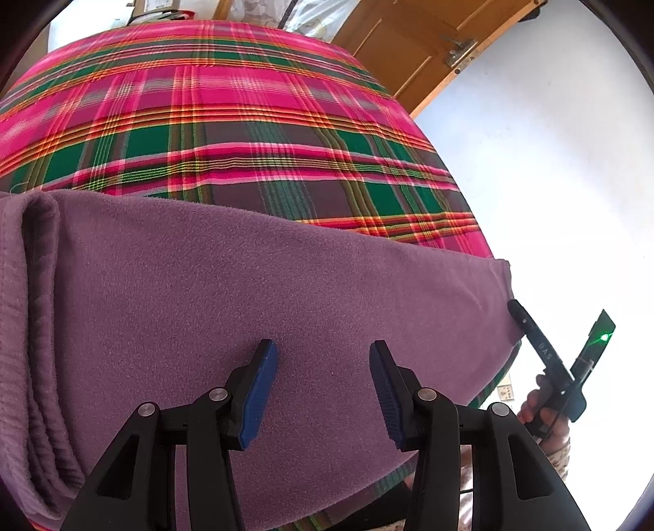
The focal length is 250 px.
Q1. What is the distance between the camera and the plaid-covered bed near [229, 123], in cm? Number only.
A1. 17.4

Q2. How far off is point [446, 161] from whoever took this picture, in cm? Number only.
A2. 106.4

Q3. what depth is point [424, 415] at
Measure in cm. Number only.
A3. 7.0

Q4. Can you see whether point [280, 159] or point [434, 161] is farther from the camera?
A4. point [434, 161]

